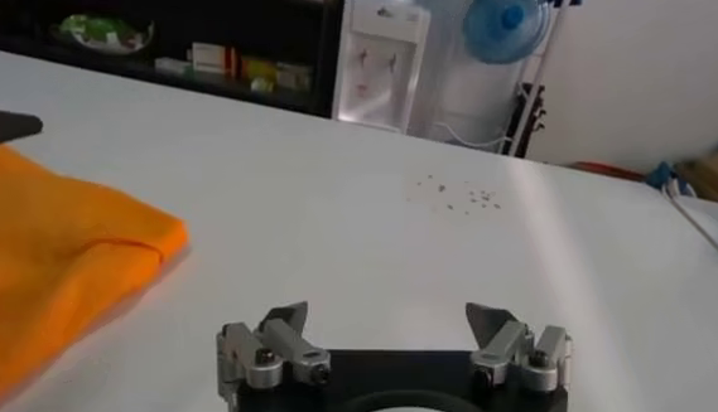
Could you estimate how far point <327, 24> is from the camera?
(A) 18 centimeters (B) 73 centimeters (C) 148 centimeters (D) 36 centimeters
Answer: C
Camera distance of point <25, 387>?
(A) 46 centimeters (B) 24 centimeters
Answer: B
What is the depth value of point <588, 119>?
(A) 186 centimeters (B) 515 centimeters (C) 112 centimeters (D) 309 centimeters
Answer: A
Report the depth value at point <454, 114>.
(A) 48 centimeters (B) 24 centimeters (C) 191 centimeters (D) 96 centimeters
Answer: C
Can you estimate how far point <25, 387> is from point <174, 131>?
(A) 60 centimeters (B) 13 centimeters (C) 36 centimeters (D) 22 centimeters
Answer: C
